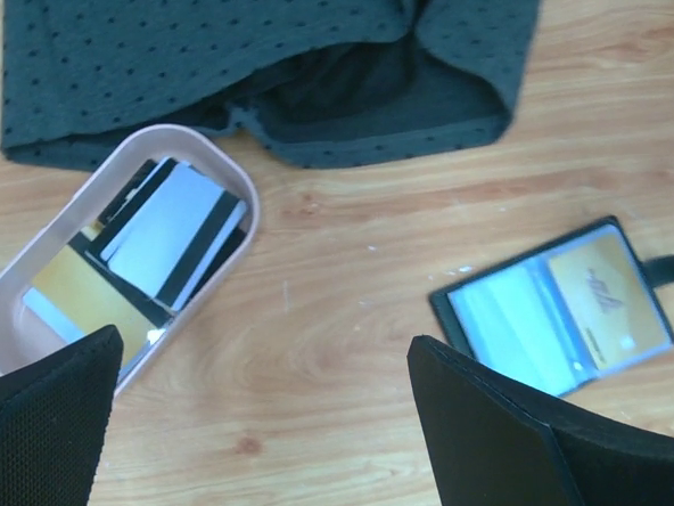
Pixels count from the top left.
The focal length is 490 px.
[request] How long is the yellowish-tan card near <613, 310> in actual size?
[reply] Approximately 8.8 cm.
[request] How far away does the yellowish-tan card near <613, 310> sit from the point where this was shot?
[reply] I'd say 34.4 cm.
